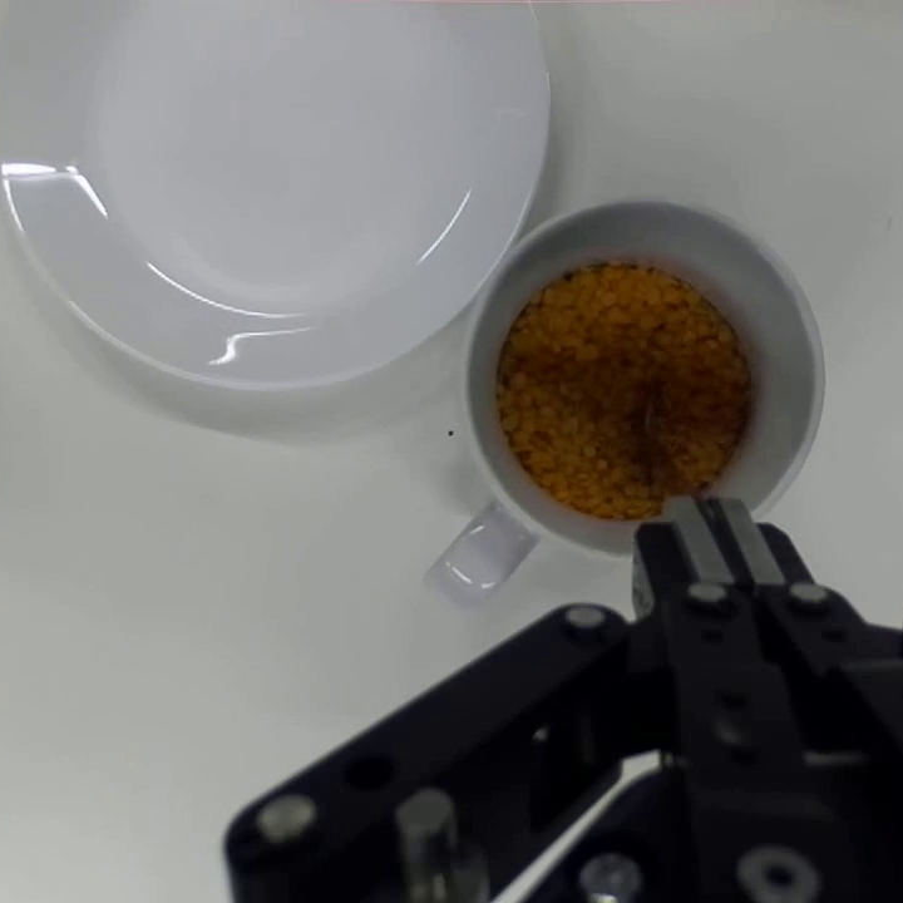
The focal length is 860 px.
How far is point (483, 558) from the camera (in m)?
0.302
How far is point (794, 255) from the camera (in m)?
0.302
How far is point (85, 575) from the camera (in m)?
0.307
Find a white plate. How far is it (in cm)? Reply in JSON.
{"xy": [269, 152], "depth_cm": 30.2}
